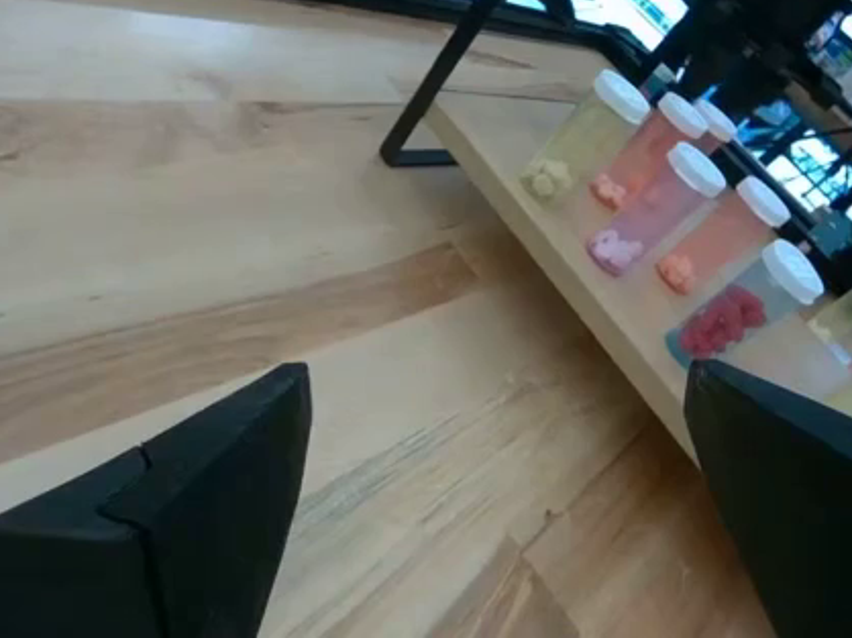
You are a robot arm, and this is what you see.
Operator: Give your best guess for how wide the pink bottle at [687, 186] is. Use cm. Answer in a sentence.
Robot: A gripper closing on the pink bottle at [687, 186] needs an opening of about 2.2 cm.
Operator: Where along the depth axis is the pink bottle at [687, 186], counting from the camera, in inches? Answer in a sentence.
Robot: The camera is separated from the pink bottle at [687, 186] by 10.7 in.
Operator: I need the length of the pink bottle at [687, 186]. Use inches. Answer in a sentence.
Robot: At full length, the pink bottle at [687, 186] measures close to 2.5 in.
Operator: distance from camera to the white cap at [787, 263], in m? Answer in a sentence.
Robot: From the viewpoint of this photo, the white cap at [787, 263] is 0.256 m away.
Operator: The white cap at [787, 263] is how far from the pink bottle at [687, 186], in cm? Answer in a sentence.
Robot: The straight-line distance between the pink bottle at [687, 186] and the white cap at [787, 263] is 4.9 cm.
